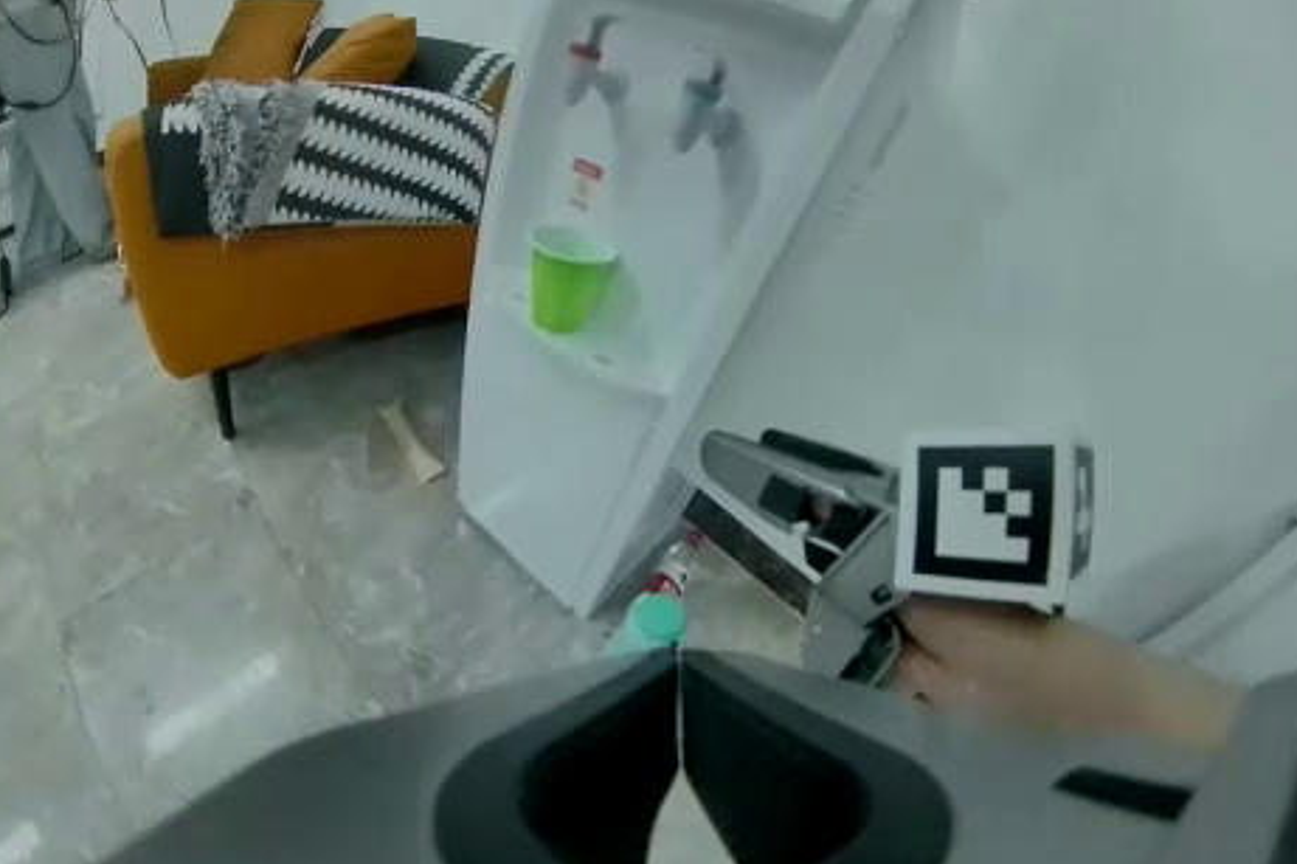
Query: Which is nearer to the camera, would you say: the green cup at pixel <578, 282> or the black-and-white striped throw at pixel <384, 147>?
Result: the green cup
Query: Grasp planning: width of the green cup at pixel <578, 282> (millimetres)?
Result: 65 mm
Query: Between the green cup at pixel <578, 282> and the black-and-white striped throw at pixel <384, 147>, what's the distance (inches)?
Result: 19.5 in
